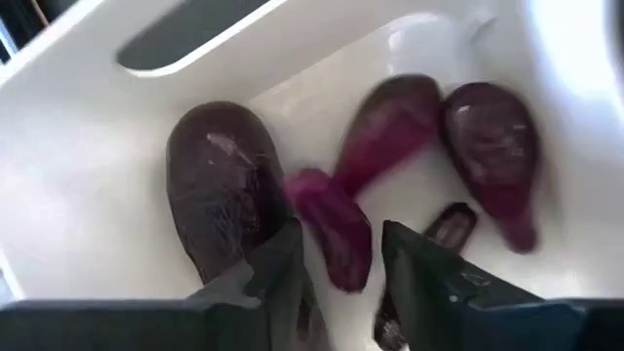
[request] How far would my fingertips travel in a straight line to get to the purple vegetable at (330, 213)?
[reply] 0.9 cm.
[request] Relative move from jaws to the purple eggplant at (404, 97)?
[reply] Right: 2.0 cm, up: 4.5 cm, forward: 1.3 cm.
